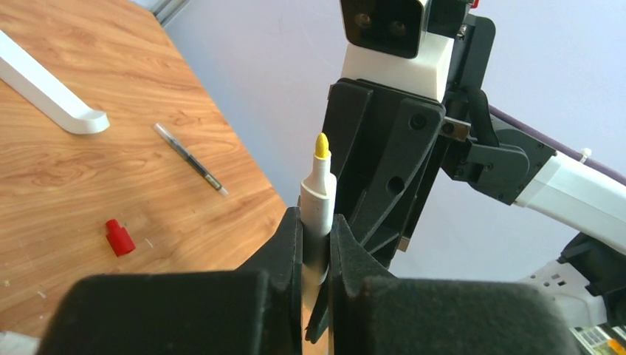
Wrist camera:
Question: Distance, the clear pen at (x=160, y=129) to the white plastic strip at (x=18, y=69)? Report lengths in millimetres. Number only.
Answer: 167

